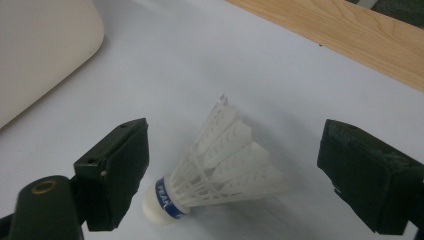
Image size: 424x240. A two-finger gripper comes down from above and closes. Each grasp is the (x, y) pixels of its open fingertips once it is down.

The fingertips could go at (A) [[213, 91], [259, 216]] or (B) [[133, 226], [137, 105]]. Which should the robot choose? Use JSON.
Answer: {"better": "A", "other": "slips"}

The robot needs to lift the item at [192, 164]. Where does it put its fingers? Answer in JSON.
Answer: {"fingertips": [[189, 112], [283, 223]]}

